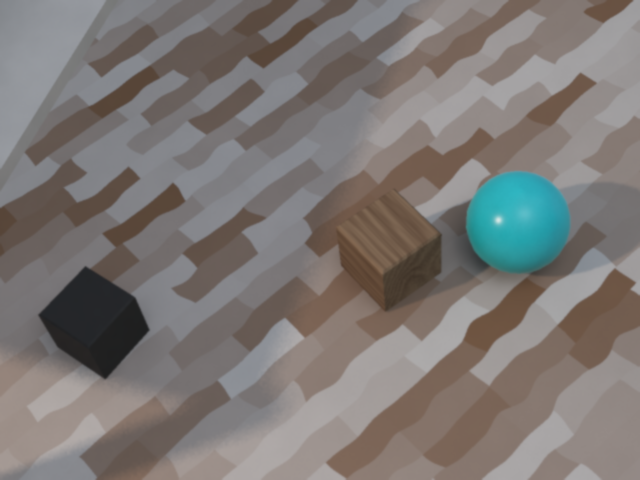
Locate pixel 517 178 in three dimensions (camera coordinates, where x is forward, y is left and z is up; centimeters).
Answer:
(45.8, -8.7, 2.7)

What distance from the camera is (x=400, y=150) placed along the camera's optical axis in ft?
1.742

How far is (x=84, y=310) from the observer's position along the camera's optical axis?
0.455 m

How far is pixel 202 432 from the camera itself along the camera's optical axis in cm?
45.1

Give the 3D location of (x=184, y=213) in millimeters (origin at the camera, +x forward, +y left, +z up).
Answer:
(520, 67, 13)

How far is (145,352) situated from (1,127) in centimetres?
16.0

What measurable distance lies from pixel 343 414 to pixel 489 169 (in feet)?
0.491

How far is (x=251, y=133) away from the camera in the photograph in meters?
0.546

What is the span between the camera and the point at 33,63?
57.7 cm

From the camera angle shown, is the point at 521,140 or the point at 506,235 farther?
the point at 521,140

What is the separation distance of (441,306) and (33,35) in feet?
0.936

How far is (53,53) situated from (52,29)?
0.064ft

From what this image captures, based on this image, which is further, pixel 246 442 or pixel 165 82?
pixel 165 82

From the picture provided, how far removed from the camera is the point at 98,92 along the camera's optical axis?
22.57 inches

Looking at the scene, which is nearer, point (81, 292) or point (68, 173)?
point (81, 292)

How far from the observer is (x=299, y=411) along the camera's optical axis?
45.2 cm

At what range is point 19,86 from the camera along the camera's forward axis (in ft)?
1.862
